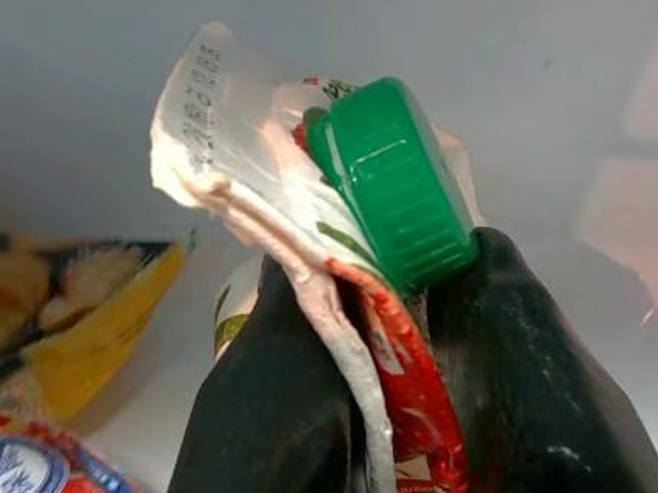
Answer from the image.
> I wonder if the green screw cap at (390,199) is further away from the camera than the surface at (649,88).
nope
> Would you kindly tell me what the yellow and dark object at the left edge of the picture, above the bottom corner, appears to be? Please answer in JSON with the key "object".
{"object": "a printed package, partly in view"}
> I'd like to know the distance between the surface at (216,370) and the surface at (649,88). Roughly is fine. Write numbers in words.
seven inches
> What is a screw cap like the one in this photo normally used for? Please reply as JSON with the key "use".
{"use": "closing and resealing a container"}
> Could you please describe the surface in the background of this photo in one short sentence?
The background is a plain, smooth, pale grey surface.
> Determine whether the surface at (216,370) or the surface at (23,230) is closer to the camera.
the surface at (216,370)
